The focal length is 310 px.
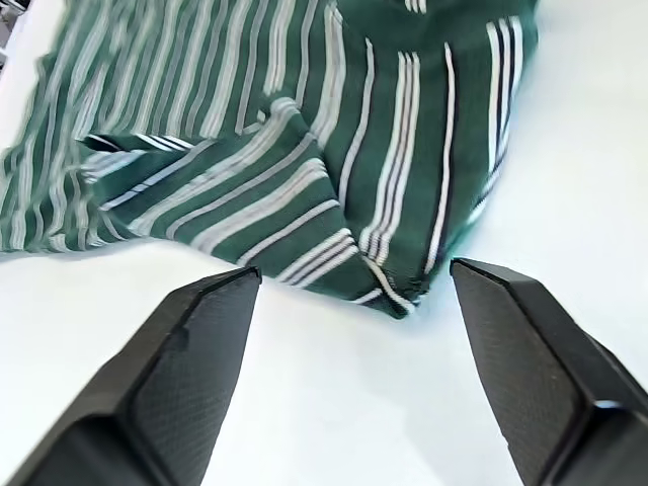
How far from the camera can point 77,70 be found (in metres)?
0.344

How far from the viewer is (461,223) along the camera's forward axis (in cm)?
13.7

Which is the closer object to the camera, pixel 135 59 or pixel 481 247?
pixel 481 247

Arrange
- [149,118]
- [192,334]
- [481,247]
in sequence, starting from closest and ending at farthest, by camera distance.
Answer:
[192,334], [481,247], [149,118]

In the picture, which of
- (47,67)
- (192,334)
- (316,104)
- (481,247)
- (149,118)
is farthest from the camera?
(47,67)

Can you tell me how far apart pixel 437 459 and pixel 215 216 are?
0.174 meters

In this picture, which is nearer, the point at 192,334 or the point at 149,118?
the point at 192,334

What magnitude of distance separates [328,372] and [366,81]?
0.529 ft

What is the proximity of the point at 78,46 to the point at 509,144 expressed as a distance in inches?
18.80

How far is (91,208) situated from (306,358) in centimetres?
22.9

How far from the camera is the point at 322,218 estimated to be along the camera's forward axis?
0.160 metres

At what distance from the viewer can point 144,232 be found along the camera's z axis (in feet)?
0.724

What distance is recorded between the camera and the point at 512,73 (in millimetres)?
141

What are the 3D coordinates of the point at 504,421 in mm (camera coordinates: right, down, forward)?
(40, 38, 71)

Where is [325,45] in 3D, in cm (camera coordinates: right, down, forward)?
(-0.4, -13.5, 19.6)

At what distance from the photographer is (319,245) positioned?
0.156 m

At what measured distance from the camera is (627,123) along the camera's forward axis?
0.129m

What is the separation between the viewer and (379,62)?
17.7 centimetres

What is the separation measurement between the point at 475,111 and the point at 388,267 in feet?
0.275

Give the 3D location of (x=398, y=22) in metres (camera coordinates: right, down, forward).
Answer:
(0.037, -0.131, 0.171)

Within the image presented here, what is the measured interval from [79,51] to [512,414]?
51.6 cm

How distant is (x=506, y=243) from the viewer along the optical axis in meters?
0.133

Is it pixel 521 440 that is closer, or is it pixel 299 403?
pixel 521 440
